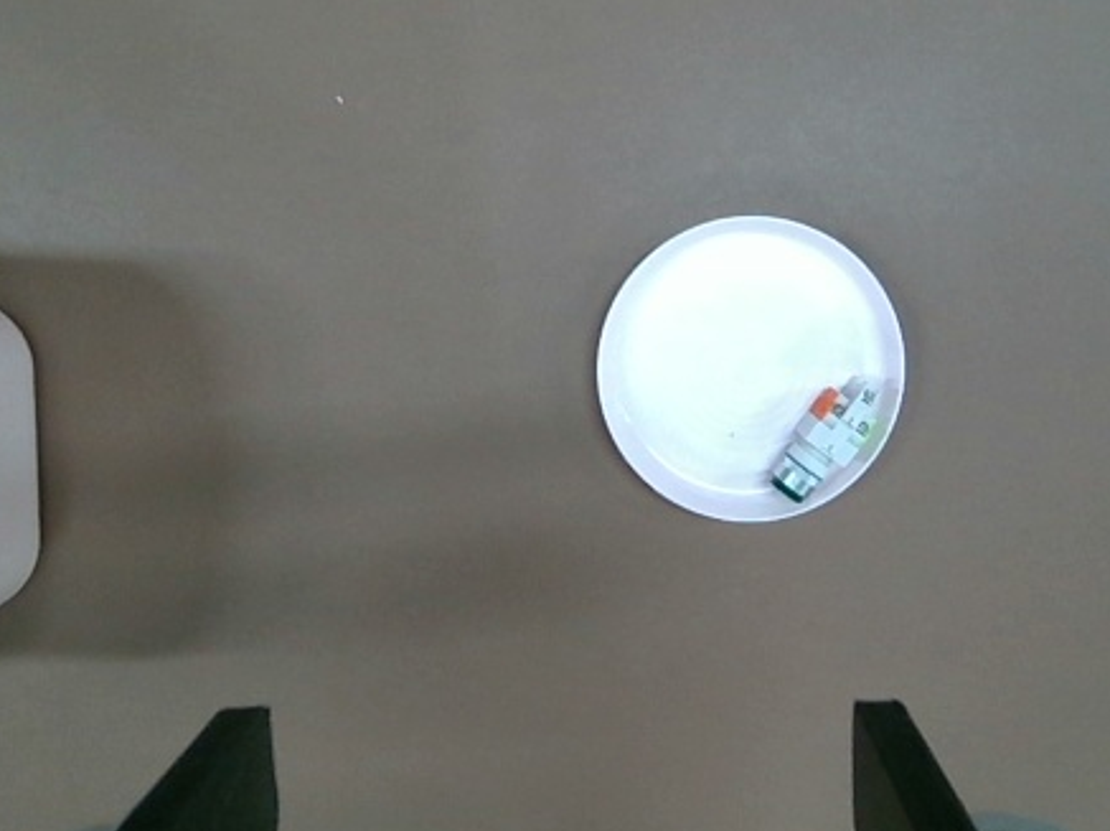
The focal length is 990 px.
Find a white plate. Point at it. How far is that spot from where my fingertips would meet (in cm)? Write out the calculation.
Where the fingertips would meet: pixel (563, 723), depth ~ 16.4 cm
White plate: pixel (750, 316), depth ~ 60.1 cm
Ahead = object depth - fingertip depth = 60.1 - 16.4 = 43.7 cm
Right of the fingertips ~ 8.5 cm
Down from the fingertips ~ -8.9 cm
Total distance = sqrt(ahead**2 + right**2 + down**2) = sqrt(43.7**2 + 8.5**2 + (-8.9)**2) = 45.4 cm
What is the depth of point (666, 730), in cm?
62.7
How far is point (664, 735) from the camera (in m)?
0.63
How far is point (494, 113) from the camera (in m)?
0.59
